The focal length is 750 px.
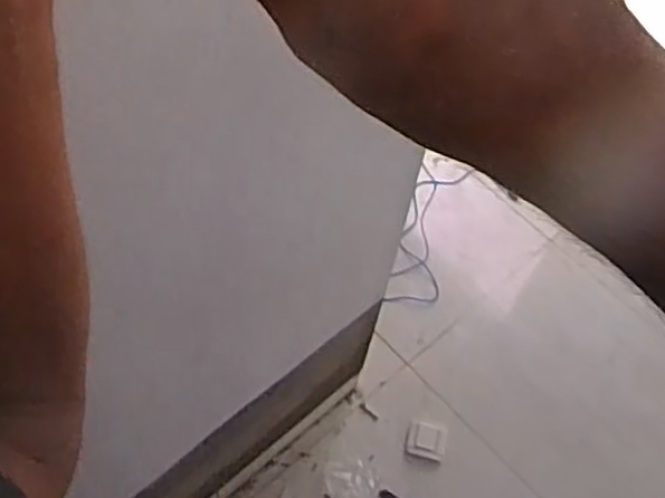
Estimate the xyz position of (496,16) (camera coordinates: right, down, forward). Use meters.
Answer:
(0.041, -0.058, 0.191)

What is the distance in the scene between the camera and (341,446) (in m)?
1.618

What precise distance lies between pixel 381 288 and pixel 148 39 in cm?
76.6

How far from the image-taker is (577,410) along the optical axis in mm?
1599

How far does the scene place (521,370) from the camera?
5.521ft

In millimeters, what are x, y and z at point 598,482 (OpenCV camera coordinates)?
(542, 477, 1564)

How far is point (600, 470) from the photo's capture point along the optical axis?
1559 mm

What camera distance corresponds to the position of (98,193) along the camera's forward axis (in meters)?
0.545

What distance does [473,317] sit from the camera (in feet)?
5.756

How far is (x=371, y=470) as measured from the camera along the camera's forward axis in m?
1.591

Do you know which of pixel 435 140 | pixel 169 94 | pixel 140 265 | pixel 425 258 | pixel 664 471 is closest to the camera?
pixel 435 140

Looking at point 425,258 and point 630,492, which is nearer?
point 630,492

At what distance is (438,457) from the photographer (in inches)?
64.01

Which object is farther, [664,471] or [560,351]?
[560,351]

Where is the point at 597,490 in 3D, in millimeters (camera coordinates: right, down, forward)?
(540, 494, 1567)

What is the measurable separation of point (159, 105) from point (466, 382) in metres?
1.371

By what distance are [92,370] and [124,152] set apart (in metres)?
0.194

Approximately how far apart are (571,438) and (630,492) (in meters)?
0.149

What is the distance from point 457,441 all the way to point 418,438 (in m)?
0.154

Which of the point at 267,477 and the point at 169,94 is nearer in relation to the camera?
the point at 169,94

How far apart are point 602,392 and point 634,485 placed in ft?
0.604

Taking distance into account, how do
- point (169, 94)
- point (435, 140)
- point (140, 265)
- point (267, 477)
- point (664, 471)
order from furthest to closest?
point (267, 477), point (664, 471), point (140, 265), point (169, 94), point (435, 140)

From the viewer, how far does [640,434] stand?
4.867 ft
